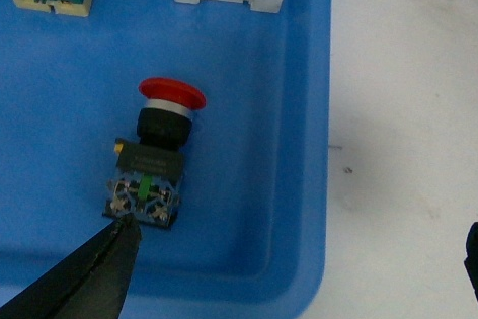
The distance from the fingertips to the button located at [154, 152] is 12 centimeters.
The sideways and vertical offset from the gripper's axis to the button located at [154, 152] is 6 centimeters to the left and 4 centimeters down.
